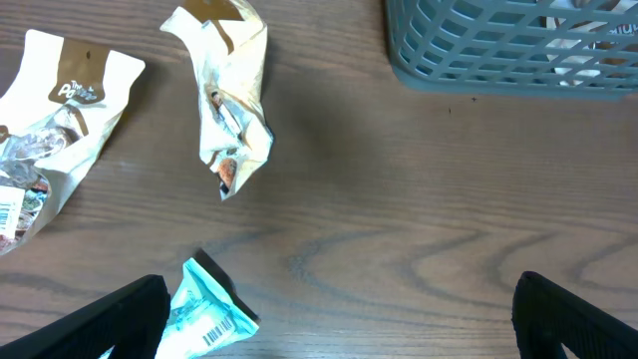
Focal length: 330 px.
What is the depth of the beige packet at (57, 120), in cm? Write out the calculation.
Actual size ≈ 20.6 cm
Edges: (5, 252), (88, 42)
Size in the image = √((88 - 5)² + (252 - 42)²) = 226 px
Depth = focal length · actual size / size in the image = 330 · 20.6 / 226 = 30.1 cm
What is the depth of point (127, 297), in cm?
8.0
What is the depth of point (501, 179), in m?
0.366
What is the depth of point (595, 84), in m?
0.378
